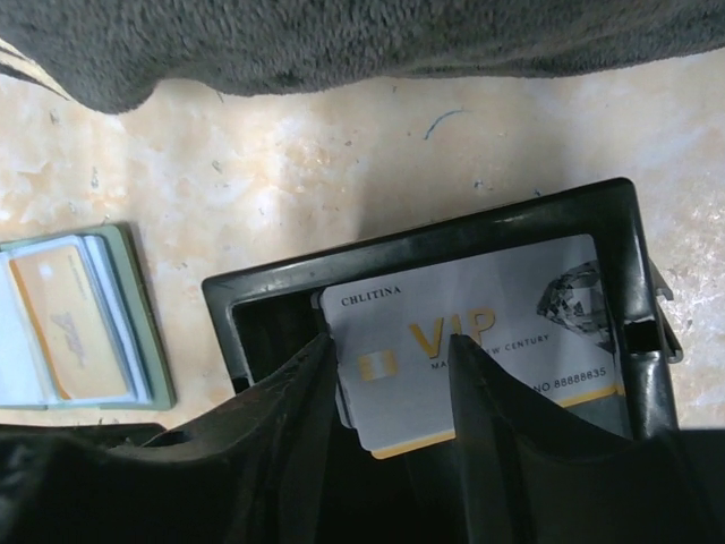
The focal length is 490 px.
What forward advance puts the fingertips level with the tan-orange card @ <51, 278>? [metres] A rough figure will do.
Around 0.09 m forward.
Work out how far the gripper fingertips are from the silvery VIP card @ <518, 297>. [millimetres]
The gap is 40 mm.
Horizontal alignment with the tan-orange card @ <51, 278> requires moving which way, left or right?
left
